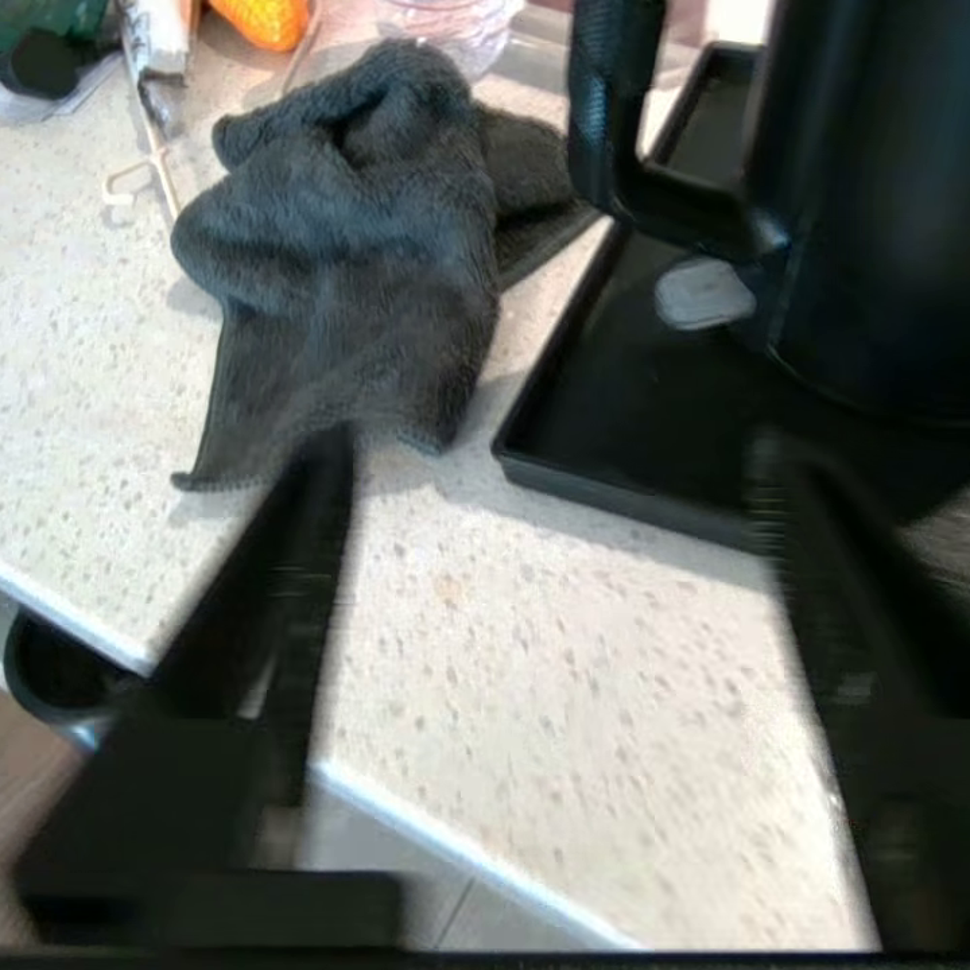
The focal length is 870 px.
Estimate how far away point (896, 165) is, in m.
0.211
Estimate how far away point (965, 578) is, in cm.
24.1
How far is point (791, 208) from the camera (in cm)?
23.8
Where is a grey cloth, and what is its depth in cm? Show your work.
Pixel: (395, 204)
Opposite edges: (203, 490), (462, 78)
Span in pixels = √((462 − 203)² + (490 − 78)²) = 487 px
Real span ≈ 17.6 cm
Depth = focal length × real span / span in pixels = 870 × 17.6 / 487 = 31.4 cm
